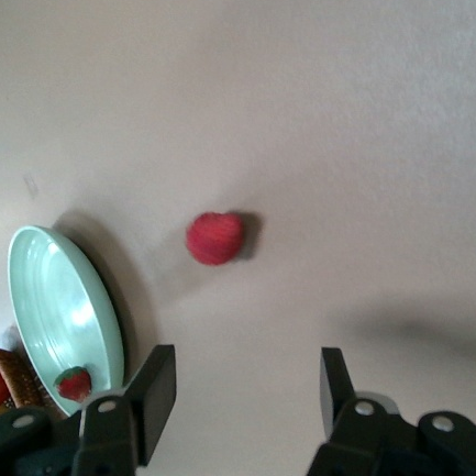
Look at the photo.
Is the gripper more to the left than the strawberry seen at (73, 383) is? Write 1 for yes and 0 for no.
0
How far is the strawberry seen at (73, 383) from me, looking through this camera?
0.408 m.
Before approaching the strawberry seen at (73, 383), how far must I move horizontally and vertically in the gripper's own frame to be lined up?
Left 0.185 m, down 0.132 m.
